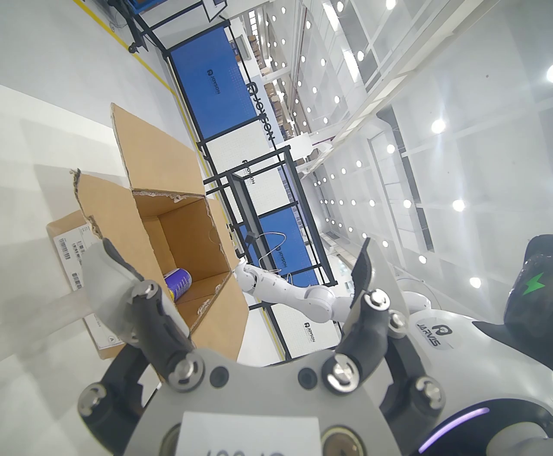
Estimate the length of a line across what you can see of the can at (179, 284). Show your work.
True size ≈ 6.2 cm
Opposite edges: (173, 269), (184, 293)
Size in pixels = √((184 − 173)² + (293 − 269)²) = 26 px
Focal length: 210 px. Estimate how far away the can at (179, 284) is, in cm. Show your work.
Distance = focal length × true size ÷ size in pixels = 210 × 6.2 ÷ 26 = 50.1 cm
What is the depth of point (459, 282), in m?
4.184
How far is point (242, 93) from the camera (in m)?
3.048
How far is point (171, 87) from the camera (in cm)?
289.5
